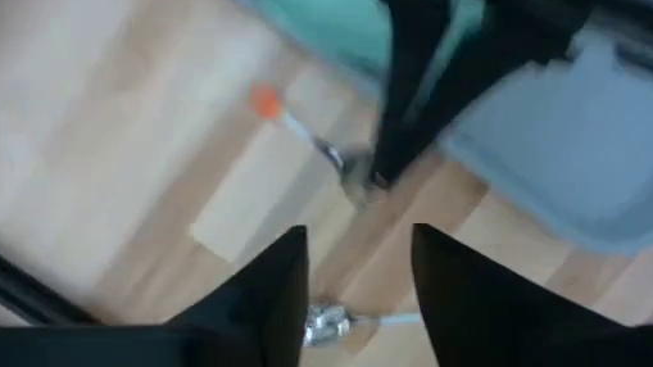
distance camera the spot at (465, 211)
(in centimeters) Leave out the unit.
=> 34
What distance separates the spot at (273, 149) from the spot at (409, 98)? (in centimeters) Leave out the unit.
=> 18
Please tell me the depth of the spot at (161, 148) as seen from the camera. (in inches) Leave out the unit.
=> 13
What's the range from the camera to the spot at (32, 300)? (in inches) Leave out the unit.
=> 13
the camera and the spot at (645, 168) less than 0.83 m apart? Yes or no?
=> Yes
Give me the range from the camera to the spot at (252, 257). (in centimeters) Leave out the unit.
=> 34
